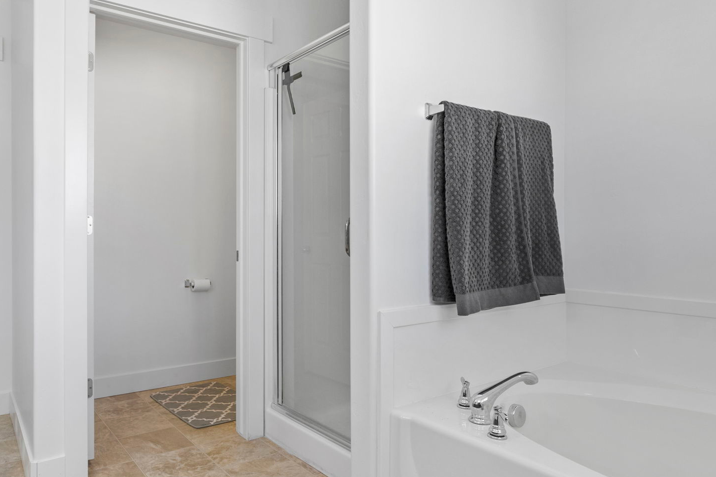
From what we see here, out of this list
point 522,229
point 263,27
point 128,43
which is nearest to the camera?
point 522,229

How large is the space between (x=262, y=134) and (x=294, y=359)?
1079mm

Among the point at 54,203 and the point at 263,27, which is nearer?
the point at 54,203

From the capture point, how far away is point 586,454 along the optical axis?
1925 millimetres

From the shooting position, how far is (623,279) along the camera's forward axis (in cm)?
222

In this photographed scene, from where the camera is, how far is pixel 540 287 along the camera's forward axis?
2121mm

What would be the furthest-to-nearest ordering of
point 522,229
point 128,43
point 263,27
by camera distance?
point 128,43, point 263,27, point 522,229

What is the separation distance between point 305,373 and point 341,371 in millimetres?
278

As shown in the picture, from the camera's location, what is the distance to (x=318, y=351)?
7.98 feet

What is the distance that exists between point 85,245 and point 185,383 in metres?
1.66

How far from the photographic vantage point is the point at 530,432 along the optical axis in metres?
1.92

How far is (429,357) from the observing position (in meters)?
1.79

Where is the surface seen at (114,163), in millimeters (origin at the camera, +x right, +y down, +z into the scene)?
(-1492, -458, 3297)

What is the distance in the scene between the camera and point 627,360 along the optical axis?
219 cm

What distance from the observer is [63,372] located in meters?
2.11

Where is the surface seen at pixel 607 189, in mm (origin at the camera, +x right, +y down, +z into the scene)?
(950, -188, 2243)

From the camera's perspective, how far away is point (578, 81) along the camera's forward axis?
2.33 metres

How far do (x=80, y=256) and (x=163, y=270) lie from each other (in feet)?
4.49

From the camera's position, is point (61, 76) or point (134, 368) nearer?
point (61, 76)

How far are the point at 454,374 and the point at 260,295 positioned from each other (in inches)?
44.9

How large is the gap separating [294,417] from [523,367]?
1.04m

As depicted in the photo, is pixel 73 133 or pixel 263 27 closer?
pixel 73 133

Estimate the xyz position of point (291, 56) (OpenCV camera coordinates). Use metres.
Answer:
(-0.30, -0.82, 2.50)
